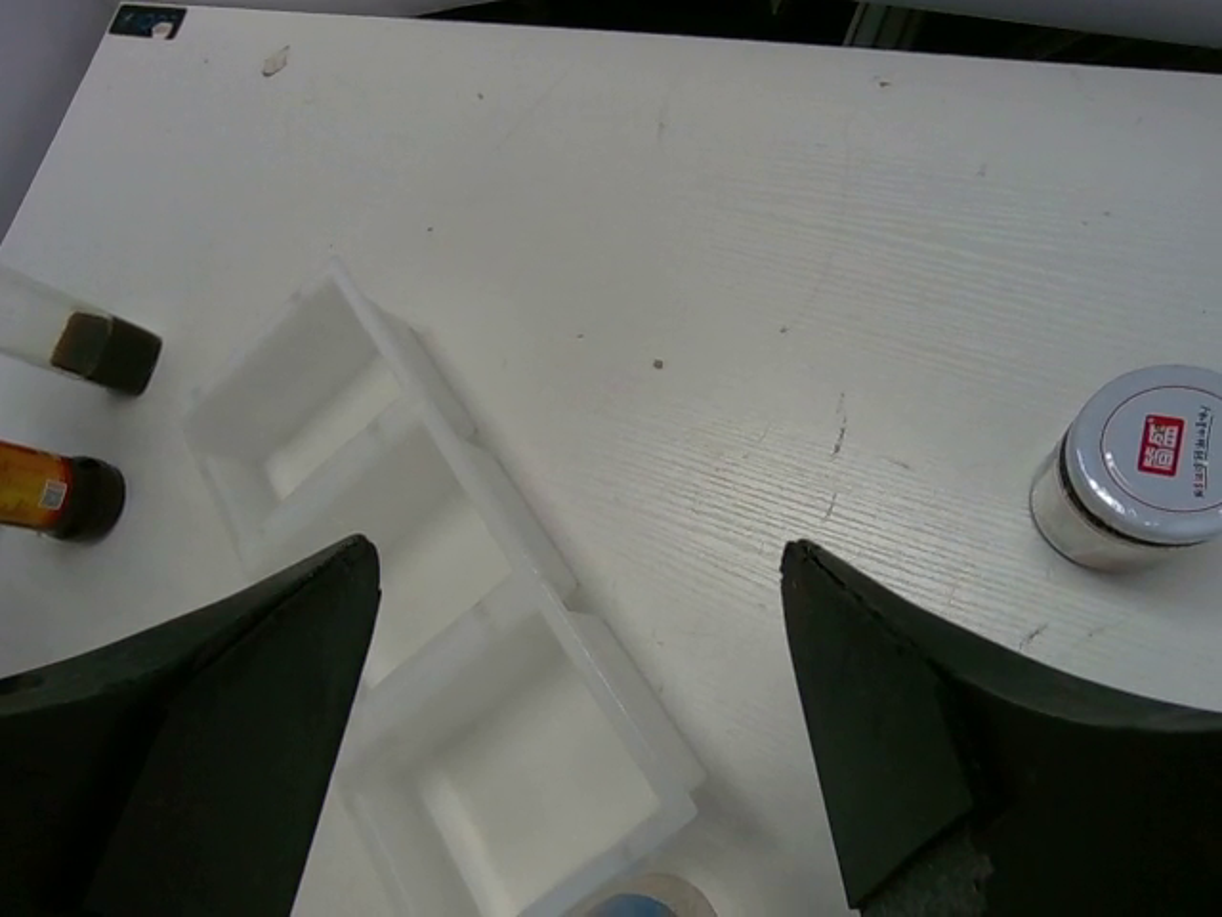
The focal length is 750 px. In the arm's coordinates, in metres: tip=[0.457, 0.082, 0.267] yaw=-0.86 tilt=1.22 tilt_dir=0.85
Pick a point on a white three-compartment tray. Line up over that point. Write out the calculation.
White three-compartment tray: at (516, 765)
Where the gripper would land: (779, 644)
Gap right in the picture ~ -0.145 m
Gap up in the picture ~ -0.061 m
Picture right, in the arm's axes = (cos(yaw), sin(yaw)) = (cos(-0.86), sin(-0.86)) = (0.652, -0.758)
Picture up, in the arm's axes = (-sin(yaw), cos(yaw)) = (0.758, 0.652)
Move = gap right * picture right + gap up * picture up = -0.145 * (0.652, -0.758) + (-0.061) * (0.758, 0.652) = (-0.141, 0.070) m
New position = tip + move = (0.457, 0.082) + (-0.141, 0.070) = (0.316, 0.152) m
Distance to move = sqrt((-0.141)**2 + 0.070**2) = 0.157 m
Already lined up (within 0.02 m)? 0.157 >= 0.02, so no
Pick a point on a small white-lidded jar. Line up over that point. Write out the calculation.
Small white-lidded jar: at (1127, 495)
Where the gripper would land: (779, 644)
Gap right in the picture ~ 0.136 m
Gap up in the picture ~ 0.040 m
Picture right, in the arm's axes = (cos(yaw), sin(yaw)) = (cos(-0.86), sin(-0.86)) = (0.652, -0.758)
Picture up, in the arm's axes = (-sin(yaw), cos(yaw)) = (0.758, 0.652)
Move = gap right * picture right + gap up * picture up = 0.136 * (0.652, -0.758) + 0.040 * (0.758, 0.652) = (0.119, -0.077) m
New position = tip + move = (0.457, 0.082) + (0.119, -0.077) = (0.576, 0.005) m
Distance to move = sqrt(0.119**2 + (-0.077)**2) = 0.142 m
Already lined up (within 0.02 m)? 0.142 >= 0.02, so no
